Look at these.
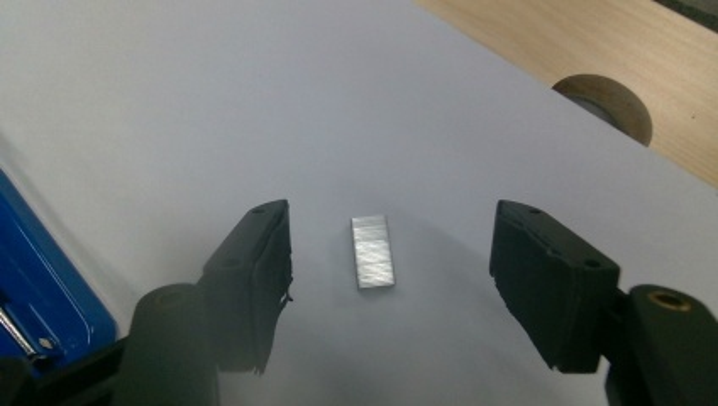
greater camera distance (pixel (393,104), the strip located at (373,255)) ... Pixel (393,104)
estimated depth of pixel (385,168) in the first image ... 14.1 centimetres
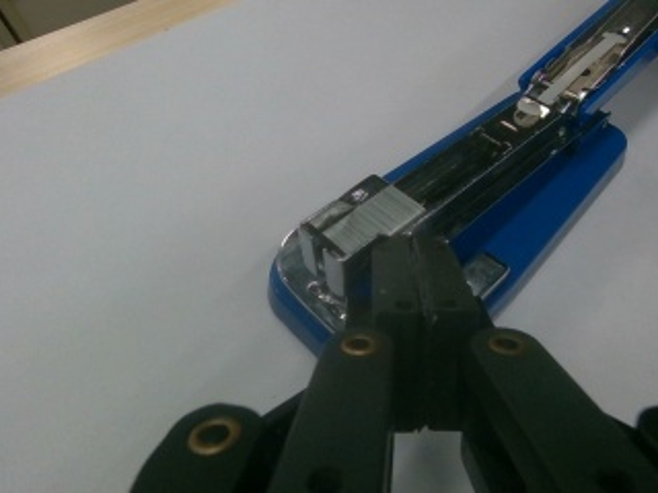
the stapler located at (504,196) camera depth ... 12.6 centimetres
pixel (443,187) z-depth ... 11.6 centimetres
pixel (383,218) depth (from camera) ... 9.2 centimetres
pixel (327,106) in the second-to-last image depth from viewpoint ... 15.0 centimetres
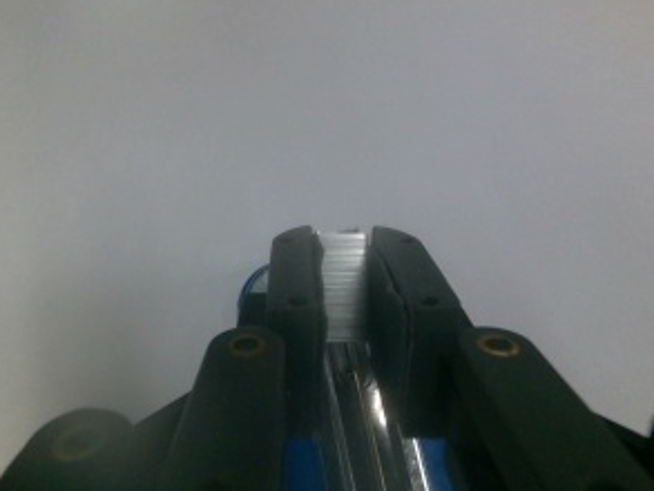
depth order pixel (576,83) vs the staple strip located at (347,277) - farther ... Pixel (576,83)
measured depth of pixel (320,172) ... 18.1 centimetres
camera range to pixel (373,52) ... 20.6 centimetres
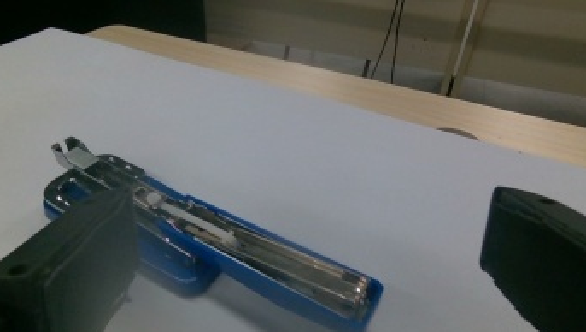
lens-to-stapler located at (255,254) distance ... 16.9 centimetres
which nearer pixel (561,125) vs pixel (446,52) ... Pixel (561,125)
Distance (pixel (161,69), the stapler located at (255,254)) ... 30.3 centimetres
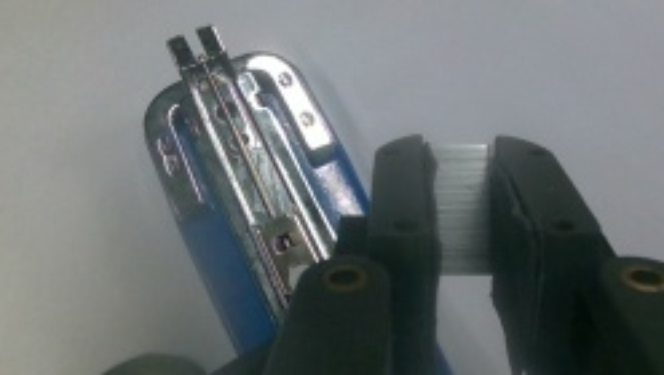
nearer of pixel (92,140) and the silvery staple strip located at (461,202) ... The silvery staple strip located at (461,202)
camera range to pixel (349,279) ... 7.3 centimetres
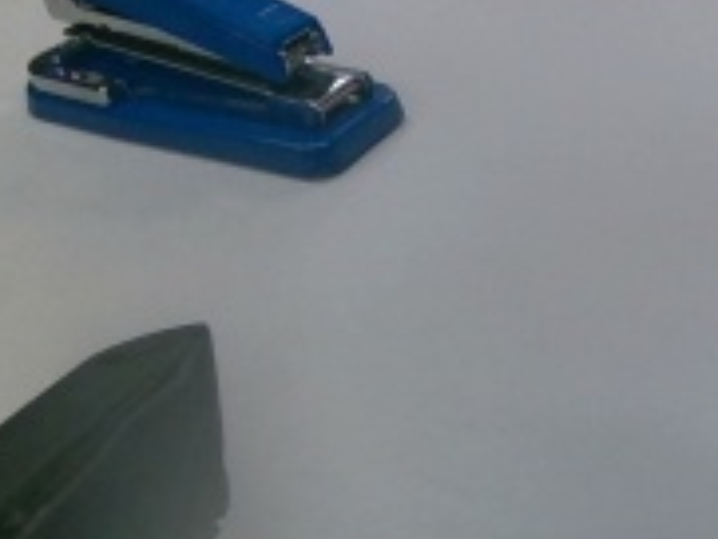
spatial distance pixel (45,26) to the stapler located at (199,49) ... 14.3 centimetres
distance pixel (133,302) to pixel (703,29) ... 23.3 centimetres
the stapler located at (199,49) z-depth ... 29.3 centimetres
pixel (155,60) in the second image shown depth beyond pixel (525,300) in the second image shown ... 10.1 centimetres
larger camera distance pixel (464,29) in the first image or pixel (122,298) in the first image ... Pixel (464,29) in the first image
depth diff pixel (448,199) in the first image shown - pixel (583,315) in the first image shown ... 6.9 centimetres
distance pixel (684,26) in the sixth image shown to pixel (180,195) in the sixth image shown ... 20.2 centimetres
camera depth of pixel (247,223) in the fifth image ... 16.5 centimetres
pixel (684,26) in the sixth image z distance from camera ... 32.8 centimetres
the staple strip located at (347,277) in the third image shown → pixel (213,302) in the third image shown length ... 7.2 centimetres
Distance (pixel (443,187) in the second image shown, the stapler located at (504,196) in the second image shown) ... 2.3 centimetres
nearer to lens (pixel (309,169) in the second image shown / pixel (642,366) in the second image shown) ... Pixel (642,366) in the second image shown
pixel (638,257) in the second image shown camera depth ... 13.3 centimetres
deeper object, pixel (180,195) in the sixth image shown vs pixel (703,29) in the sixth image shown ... Pixel (703,29) in the sixth image shown
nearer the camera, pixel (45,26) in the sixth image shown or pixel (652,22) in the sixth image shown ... Pixel (652,22) in the sixth image shown
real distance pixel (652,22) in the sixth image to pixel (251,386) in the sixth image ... 22.9 centimetres
